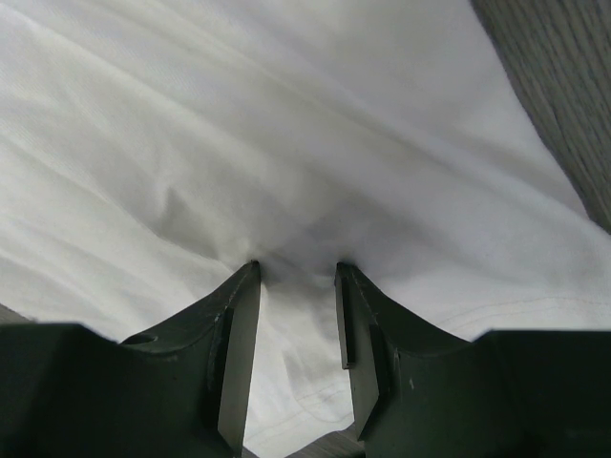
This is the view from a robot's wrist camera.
### Is the spot at pixel [448, 256] less than 10 inches out from the lens?
Yes

### Estimate how far the spot at pixel [446, 19] lies from the spot at pixel [270, 245] in the physical scene. Report lengths in inches.
3.7 inches

### How far from the camera would you say the spot at pixel [446, 19] is? Report lengths in inches.
3.9 inches

### Depth estimate for the spot at pixel [578, 186], please. Report lengths in inches.
5.0 inches

### How far does the camera sit from the spot at pixel [50, 93]? Report lengths in inches.
4.5 inches

### Where along the depth axis is the spot at pixel [270, 245], counting from the camera? Report lengths in inches.
5.8 inches

